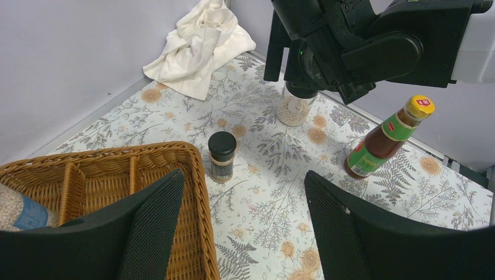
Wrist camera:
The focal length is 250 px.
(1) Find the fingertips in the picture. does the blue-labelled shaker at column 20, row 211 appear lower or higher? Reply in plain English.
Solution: In the picture, the blue-labelled shaker at column 20, row 211 appears lower than the fingertips.
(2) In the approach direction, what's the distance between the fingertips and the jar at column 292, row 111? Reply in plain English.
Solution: Around 27.7 centimetres forward.
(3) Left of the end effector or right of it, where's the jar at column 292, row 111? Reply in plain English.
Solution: Right, I think.
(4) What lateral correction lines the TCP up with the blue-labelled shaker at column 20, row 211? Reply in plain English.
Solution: Probably 25.7 centimetres to the left.
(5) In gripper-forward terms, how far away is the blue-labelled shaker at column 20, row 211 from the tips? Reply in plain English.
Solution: About 4.0 centimetres, forward only.
